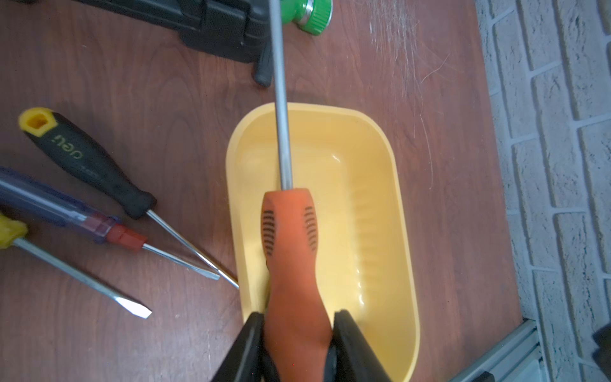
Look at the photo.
depth from camera for the yellow storage box at (x=370, y=232)
No need to be exact. Reply in plain English.
Answer:
24 cm or so.
how far away is the point at (x=404, y=340) from the camera in this shot
No need to be exact. Reply in plain English.
Answer:
21 cm from the camera.
Compute the depth difference, the point at (x=413, y=218) minus the orange-handled screwdriver at (x=291, y=251). No need to be exact. Reply in plain English.
Answer:
23 cm, approximately.
Calculate the distance from the point at (x=525, y=207) to the orange-handled screwdriver at (x=291, y=251). No need to be exact. Reply in plain English.
Answer:
approx 62 cm
If I'm looking through this camera, how far away is the point at (x=467, y=316)? No need to be exact. Reply in plain English.
Answer:
35 cm.
please estimate depth for the point at (x=83, y=93)
No need to be exact. Reply in plain English.
Answer:
It's roughly 17 cm from the lens.
